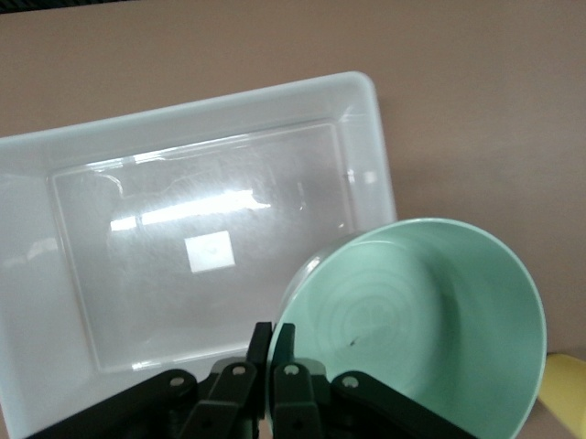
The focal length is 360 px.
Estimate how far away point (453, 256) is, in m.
0.163
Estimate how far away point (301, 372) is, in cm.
11.8
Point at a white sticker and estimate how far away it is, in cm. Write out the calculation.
Position in the image: (211, 251)
Edges: (188, 256), (231, 247)
Apparent size = √((231 - 188)² + (256 - 247)²) = 44 px
Physical size ≈ 4.5 cm
Distance from the camera = focal length × physical size / apparent size = 360 × 4.5 / 44 = 36.8 cm
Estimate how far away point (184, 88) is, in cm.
34.8
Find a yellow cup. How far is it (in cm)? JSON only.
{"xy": [562, 392], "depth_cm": 34.1}
